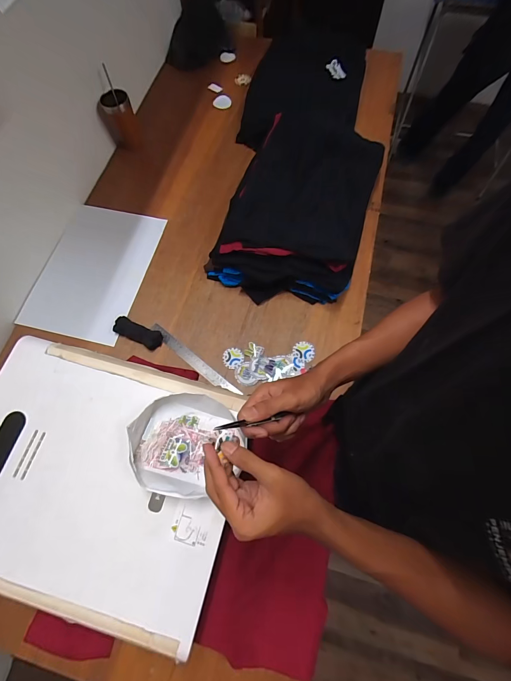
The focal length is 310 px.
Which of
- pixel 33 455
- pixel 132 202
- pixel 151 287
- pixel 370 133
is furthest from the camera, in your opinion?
pixel 370 133

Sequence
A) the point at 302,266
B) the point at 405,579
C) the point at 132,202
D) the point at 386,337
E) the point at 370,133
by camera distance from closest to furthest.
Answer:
1. the point at 405,579
2. the point at 386,337
3. the point at 302,266
4. the point at 132,202
5. the point at 370,133

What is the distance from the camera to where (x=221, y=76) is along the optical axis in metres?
1.159

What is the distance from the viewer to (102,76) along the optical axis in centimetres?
89.8

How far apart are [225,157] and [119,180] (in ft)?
1.128

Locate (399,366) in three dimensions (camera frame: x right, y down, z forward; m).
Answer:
(0.186, 0.033, 0.397)

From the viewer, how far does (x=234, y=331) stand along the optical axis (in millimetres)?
808

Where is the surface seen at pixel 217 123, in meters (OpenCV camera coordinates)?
(-0.131, -0.750, 1.061)

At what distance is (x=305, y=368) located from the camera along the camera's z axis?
2.529 feet

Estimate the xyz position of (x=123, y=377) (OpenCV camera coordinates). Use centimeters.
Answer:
(-25.5, 7.2, 59.4)

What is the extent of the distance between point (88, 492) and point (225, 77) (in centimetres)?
141.7

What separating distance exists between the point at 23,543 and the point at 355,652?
136.5 cm

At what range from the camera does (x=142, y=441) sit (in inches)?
21.43

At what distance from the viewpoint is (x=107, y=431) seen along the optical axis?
571 mm

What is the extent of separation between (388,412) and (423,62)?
2.167m

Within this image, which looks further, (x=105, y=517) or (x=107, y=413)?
(x=107, y=413)

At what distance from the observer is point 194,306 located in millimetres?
828

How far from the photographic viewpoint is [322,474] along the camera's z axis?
69.4cm

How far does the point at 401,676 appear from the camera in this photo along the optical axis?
3.838 feet

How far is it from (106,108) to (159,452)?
986mm

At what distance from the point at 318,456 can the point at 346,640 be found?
107.0 centimetres

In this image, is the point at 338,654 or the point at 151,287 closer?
the point at 151,287

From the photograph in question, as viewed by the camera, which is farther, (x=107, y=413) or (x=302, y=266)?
(x=302, y=266)
